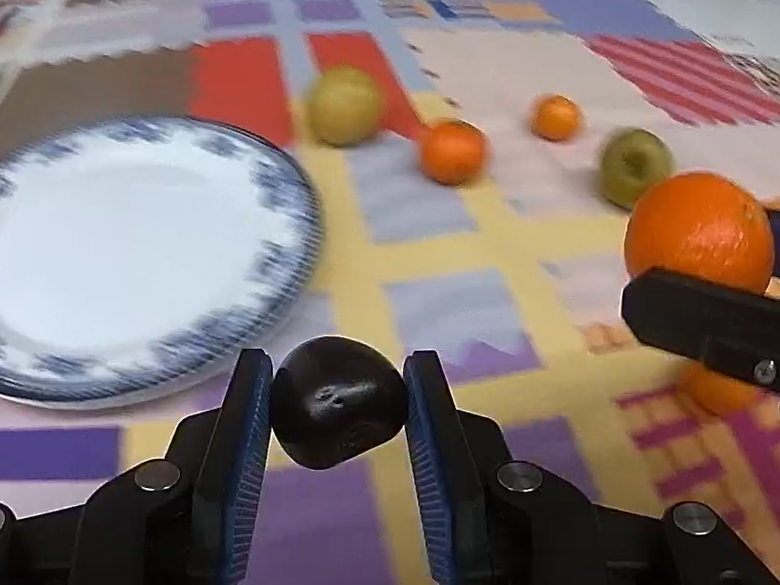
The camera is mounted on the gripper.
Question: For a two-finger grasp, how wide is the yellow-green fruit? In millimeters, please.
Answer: 50 mm

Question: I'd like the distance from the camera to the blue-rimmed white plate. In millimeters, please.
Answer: 282 mm

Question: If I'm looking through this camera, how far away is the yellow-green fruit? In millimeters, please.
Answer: 342 mm

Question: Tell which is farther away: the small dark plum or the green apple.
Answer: The green apple

